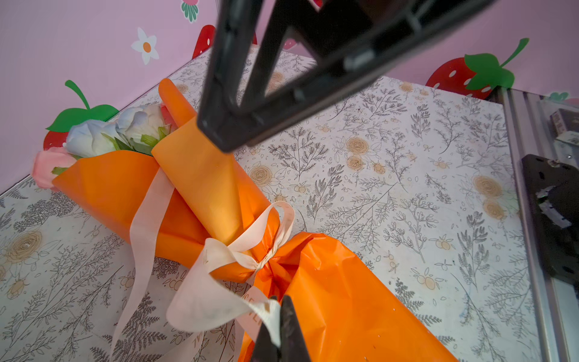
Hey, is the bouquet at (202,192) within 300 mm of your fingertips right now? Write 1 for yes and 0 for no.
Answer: 1
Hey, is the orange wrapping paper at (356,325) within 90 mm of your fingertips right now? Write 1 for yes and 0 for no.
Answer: 0
